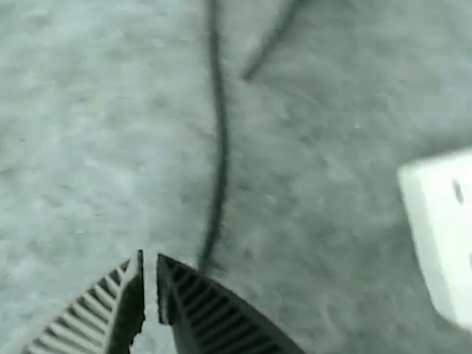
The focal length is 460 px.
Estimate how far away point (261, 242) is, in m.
0.145
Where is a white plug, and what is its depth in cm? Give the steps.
Pixel: (461, 195)
Edges: (459, 151), (459, 326)
Apparent span = 326 − 151 = 175 px
Physical span ≈ 4.8 cm
Distance from the camera = focal length × physical span ÷ apparent span = 460 × 4.8 ÷ 175 = 12.6 cm
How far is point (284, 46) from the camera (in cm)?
14.9
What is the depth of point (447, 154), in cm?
14.3
